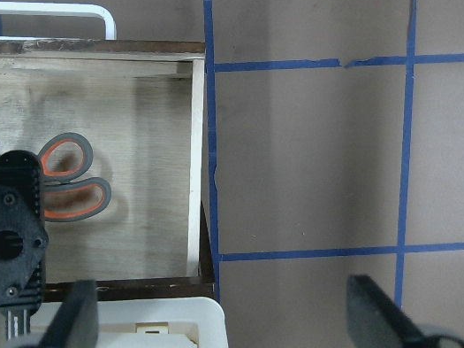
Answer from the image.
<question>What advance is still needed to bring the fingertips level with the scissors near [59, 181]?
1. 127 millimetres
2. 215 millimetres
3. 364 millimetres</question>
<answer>2</answer>
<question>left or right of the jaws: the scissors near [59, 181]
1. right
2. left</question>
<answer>2</answer>
